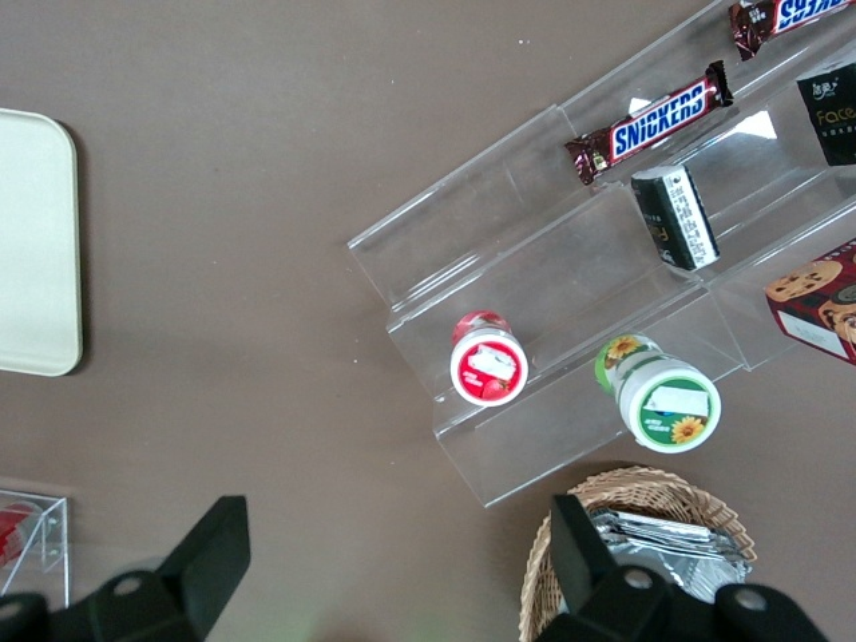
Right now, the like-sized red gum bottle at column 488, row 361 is 0.211 metres from the gripper tips.
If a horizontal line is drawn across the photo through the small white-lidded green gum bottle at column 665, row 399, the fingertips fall below it.
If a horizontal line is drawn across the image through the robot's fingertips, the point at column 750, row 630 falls below it.
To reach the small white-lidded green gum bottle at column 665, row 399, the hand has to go right.
